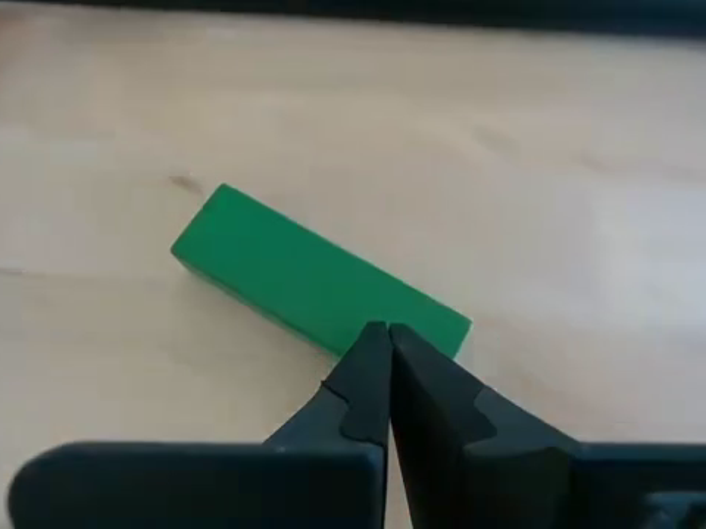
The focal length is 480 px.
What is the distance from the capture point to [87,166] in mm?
128

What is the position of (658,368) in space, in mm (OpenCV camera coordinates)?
(76, 26, 120)

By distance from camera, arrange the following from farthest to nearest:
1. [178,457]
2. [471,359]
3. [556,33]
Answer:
[556,33] → [471,359] → [178,457]

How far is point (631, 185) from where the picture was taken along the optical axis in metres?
0.131

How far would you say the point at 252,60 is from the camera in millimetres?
137

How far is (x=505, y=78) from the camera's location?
138 millimetres

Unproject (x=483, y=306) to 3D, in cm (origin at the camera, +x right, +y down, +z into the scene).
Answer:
(3.3, 1.1, 12.3)

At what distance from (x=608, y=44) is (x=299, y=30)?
0.303 feet

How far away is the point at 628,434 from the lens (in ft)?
0.384

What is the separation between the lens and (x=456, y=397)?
2.81 inches

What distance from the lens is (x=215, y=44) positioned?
0.138 meters

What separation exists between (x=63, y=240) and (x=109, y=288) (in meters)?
0.019

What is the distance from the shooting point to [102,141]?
130 mm

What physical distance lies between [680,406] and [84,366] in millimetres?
148

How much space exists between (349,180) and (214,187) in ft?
0.121

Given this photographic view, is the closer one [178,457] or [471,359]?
[178,457]

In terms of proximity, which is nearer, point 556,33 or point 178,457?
point 178,457

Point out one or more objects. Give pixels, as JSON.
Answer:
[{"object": "loose green block", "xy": [303, 276]}]
